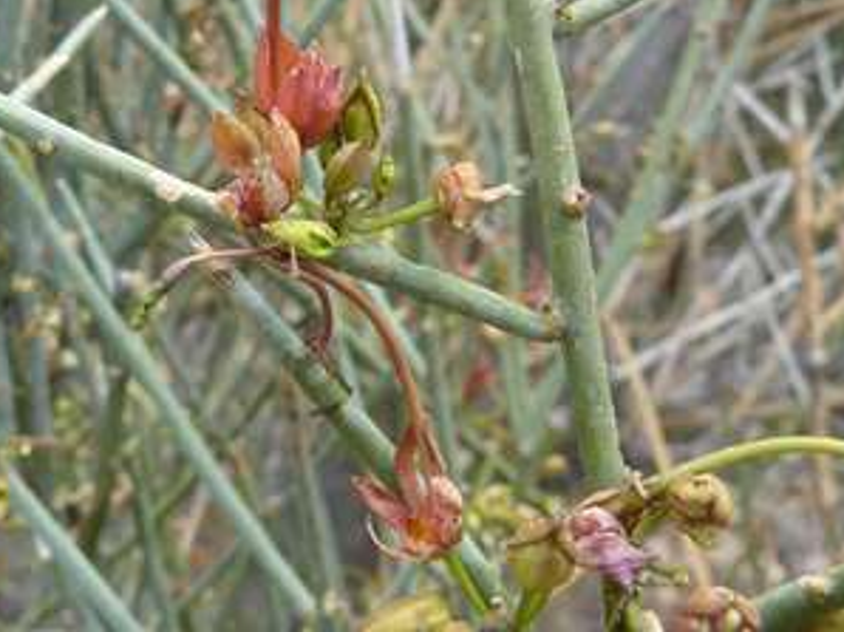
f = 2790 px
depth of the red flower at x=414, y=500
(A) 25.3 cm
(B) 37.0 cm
A
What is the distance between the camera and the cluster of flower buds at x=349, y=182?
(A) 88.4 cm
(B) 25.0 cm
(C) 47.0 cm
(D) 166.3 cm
B
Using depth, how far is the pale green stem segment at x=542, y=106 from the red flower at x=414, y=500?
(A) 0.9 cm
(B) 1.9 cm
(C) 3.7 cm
C
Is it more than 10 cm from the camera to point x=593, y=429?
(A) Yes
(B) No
A
